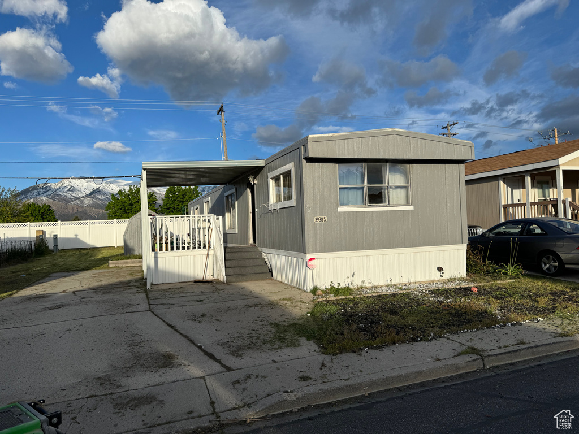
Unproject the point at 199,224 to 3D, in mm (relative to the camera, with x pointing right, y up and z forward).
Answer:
(-2576, -218, 11250)

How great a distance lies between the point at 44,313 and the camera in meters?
7.21

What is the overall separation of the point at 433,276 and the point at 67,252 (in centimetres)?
2303

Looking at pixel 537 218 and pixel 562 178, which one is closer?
pixel 537 218

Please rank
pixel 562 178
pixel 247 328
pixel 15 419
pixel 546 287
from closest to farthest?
pixel 15 419, pixel 247 328, pixel 546 287, pixel 562 178

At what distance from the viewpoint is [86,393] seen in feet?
12.7

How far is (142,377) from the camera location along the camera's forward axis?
422 centimetres

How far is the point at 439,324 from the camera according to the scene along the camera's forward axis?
5762mm

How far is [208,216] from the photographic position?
424 inches

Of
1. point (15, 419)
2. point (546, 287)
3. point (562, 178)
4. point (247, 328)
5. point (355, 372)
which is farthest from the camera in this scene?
point (562, 178)

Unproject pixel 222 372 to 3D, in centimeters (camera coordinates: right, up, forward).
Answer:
(-73, -169, 429)

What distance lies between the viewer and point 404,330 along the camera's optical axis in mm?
5484

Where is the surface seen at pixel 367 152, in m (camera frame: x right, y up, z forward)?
(1.71, 1.42, 8.69)

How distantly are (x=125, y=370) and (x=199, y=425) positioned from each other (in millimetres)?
1580

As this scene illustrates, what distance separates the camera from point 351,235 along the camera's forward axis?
877cm

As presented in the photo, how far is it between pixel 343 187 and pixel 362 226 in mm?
982

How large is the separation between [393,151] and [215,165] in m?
4.67

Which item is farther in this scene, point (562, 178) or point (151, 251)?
point (562, 178)

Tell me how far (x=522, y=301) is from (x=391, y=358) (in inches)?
156

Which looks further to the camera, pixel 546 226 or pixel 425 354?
pixel 546 226

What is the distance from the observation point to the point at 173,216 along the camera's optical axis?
10.7 meters

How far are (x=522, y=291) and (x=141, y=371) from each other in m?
7.27

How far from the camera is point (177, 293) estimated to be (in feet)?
28.9
